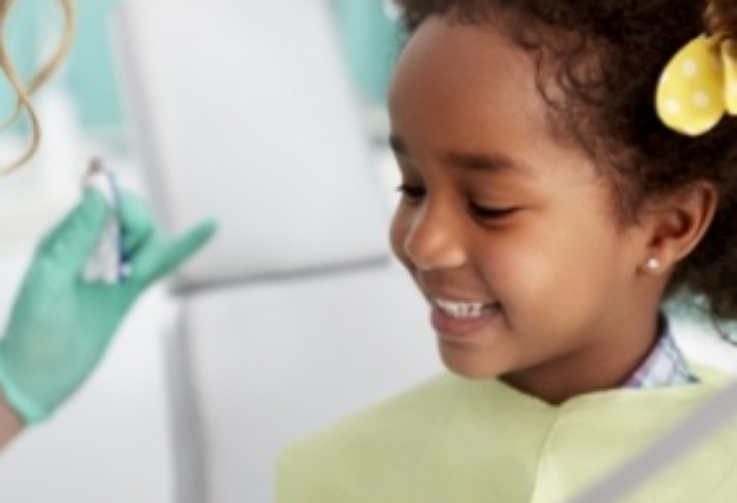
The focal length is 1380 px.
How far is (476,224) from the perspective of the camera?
92 centimetres

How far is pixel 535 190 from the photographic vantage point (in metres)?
0.91

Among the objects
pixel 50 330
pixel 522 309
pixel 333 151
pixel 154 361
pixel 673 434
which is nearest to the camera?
pixel 673 434

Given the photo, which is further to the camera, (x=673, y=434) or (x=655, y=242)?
(x=655, y=242)

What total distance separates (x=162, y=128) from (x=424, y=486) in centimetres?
53

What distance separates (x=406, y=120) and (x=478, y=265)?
0.12m

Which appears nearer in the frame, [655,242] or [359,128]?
[655,242]

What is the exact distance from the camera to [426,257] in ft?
2.99

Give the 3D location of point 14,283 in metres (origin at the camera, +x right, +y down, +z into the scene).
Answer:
(-0.53, 0.05, 2.07)

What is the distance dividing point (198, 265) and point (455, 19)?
0.53m

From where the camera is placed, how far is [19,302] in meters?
1.22

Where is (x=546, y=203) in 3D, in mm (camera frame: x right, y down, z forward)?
(118, -32, 913)

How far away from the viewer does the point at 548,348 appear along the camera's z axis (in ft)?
3.15

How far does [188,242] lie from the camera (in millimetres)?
1267

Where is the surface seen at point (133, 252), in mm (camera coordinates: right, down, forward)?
(-214, 1, 1261)

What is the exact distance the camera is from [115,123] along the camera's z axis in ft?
7.88

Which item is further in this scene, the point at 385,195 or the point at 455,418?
the point at 385,195

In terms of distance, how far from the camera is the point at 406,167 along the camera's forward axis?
3.20 ft

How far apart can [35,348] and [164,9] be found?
402 millimetres

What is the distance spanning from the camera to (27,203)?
6.85 feet

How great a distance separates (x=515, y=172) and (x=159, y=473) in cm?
124

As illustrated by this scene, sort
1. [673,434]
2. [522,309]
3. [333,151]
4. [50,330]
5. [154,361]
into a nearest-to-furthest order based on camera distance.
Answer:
[673,434] < [522,309] < [50,330] < [333,151] < [154,361]

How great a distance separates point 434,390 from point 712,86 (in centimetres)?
36
